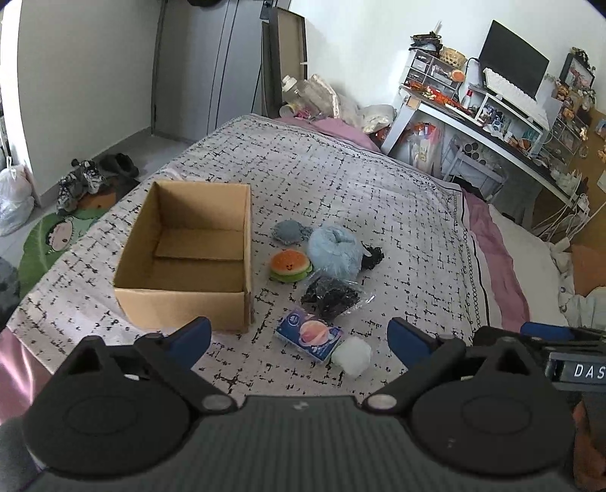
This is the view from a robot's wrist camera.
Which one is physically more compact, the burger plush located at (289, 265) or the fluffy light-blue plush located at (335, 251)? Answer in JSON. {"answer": "burger plush"}
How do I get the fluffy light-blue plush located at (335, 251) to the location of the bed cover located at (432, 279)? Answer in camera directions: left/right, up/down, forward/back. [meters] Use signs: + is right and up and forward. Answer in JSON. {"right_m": 0.195, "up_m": -0.051, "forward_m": 0.097}
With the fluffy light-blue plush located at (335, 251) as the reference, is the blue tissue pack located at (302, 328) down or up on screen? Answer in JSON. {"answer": "down"}
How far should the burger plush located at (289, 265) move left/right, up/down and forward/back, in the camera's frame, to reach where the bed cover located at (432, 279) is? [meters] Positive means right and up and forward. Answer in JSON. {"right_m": 0.259, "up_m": -0.032, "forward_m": 0.082}
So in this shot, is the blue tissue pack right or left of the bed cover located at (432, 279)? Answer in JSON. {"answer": "left"}
